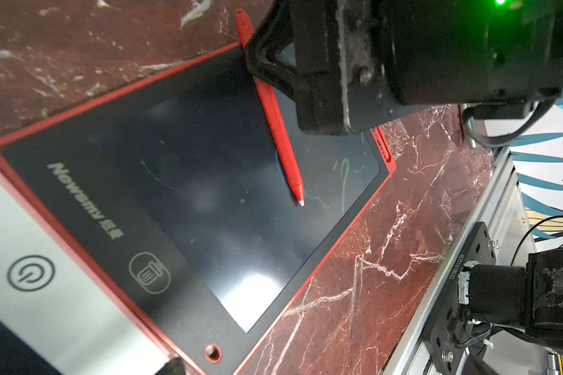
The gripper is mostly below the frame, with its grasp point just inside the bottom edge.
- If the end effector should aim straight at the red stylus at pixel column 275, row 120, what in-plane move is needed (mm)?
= left 32, up 51
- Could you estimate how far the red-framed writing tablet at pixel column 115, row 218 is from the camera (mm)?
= 128
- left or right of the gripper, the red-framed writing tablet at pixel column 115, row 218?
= left
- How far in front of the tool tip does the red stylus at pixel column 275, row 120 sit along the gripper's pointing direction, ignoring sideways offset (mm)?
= 130
